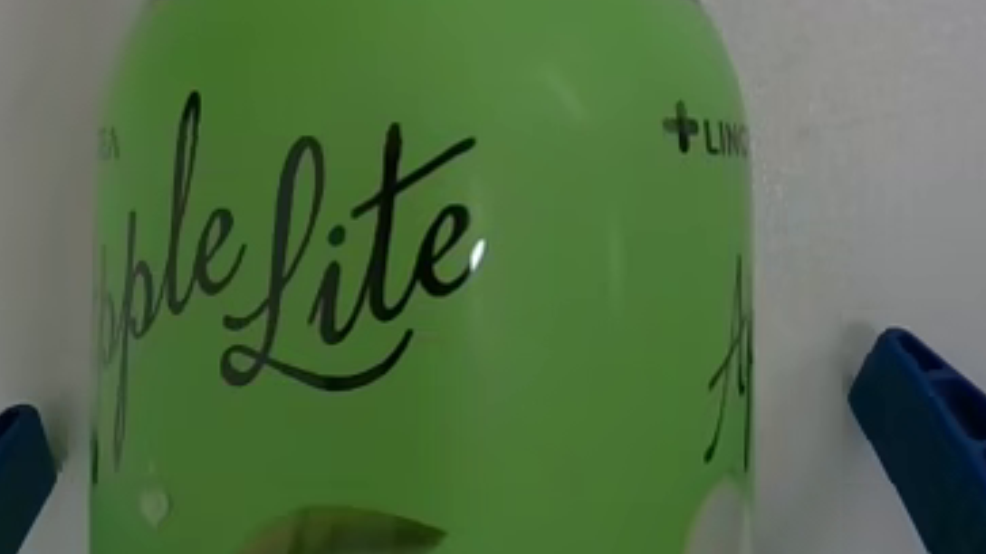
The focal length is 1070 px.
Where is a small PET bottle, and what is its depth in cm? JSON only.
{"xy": [438, 463], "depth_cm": 7.6}
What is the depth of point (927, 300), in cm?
13.5
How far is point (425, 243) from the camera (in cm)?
7.7
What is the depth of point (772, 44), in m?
0.137
